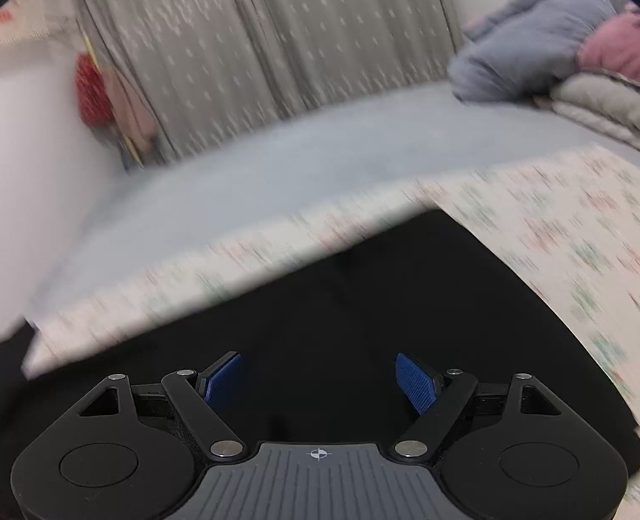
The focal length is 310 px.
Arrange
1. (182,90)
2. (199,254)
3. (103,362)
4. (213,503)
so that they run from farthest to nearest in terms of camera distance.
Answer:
(182,90) > (199,254) > (103,362) > (213,503)

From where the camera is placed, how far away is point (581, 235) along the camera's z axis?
216 mm

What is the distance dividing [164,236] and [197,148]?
1.671 metres

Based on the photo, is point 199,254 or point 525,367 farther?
point 199,254

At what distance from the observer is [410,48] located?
1.601 m

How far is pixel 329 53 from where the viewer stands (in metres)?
1.626

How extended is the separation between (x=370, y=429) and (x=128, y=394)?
126 mm

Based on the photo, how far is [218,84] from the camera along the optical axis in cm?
168.2

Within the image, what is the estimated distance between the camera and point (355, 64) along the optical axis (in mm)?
1669

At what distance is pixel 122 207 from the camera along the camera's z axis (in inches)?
33.29

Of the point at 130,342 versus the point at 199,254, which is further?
the point at 199,254

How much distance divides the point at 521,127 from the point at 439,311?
0.488 meters

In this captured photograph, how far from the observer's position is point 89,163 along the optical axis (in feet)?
4.949

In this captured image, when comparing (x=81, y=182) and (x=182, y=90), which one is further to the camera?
(x=182, y=90)

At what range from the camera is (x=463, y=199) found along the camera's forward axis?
1.029 ft

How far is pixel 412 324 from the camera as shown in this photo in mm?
198

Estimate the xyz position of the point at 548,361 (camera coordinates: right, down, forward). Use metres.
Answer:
(0.134, 0.057, 0.141)

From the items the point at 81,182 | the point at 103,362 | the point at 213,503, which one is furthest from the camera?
the point at 81,182

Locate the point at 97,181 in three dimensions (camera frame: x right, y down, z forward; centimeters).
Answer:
(-138.2, -51.9, 156.4)

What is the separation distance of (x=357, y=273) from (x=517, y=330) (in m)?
0.134

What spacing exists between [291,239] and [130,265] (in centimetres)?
31.8

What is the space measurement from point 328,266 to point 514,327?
16.4 cm

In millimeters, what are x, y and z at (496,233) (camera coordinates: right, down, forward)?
(161, -27, 255)
